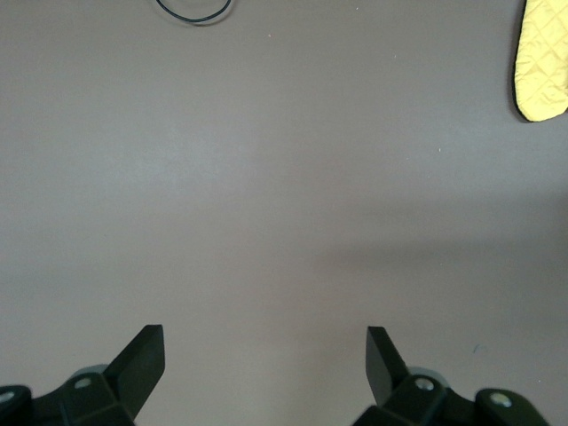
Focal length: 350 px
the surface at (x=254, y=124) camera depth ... 60.2 cm
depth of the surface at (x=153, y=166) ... 61.3 cm
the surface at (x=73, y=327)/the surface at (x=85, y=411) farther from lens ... the surface at (x=73, y=327)
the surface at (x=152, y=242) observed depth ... 62.7 cm
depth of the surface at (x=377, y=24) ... 58.3 cm
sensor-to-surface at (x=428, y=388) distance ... 10.2 cm
